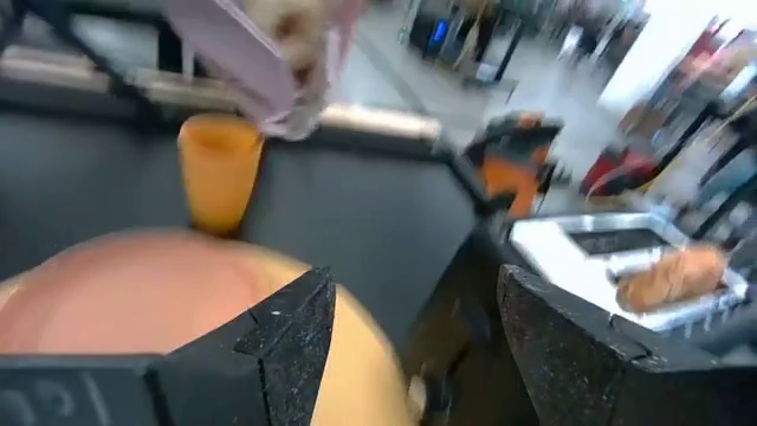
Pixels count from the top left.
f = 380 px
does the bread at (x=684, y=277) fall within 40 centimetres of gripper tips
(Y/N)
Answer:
Y
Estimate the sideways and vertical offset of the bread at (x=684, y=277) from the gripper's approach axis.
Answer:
right: 19.5 centimetres / down: 7.7 centimetres
